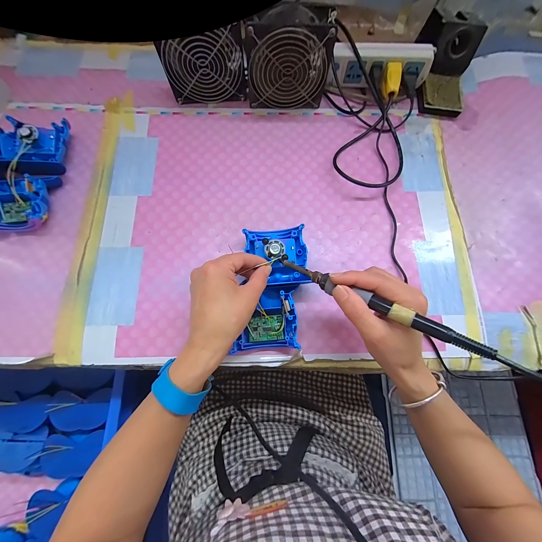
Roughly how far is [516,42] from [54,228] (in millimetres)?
867

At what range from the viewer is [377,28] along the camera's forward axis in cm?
46.6

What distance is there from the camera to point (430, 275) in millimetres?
346

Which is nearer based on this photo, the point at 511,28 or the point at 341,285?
the point at 341,285

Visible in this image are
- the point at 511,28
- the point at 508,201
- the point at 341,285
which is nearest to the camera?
the point at 341,285

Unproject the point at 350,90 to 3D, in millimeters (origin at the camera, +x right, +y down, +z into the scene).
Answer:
(141, -319, 430)

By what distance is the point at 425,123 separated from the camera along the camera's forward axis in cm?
41.6

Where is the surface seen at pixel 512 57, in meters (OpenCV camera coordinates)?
(0.438, -0.387, 0.441)

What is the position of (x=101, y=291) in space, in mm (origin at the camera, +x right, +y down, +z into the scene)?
(-229, 28, 329)

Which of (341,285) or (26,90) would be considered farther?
(26,90)

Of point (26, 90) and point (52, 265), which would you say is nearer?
point (52, 265)

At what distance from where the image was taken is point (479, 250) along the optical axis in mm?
361

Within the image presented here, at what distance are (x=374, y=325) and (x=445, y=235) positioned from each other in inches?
9.37

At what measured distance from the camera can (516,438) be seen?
70.2 centimetres

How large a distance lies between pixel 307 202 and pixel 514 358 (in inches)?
13.76

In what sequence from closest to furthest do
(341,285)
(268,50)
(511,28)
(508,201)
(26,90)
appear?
(341,285) → (268,50) → (508,201) → (26,90) → (511,28)

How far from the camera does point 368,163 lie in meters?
0.393

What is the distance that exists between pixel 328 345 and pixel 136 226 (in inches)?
12.66

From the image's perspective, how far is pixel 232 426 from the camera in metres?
0.421

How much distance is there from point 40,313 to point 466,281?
58.3 cm

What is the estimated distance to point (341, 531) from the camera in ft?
0.602

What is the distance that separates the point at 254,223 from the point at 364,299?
200 mm

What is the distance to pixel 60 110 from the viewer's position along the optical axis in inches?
16.12
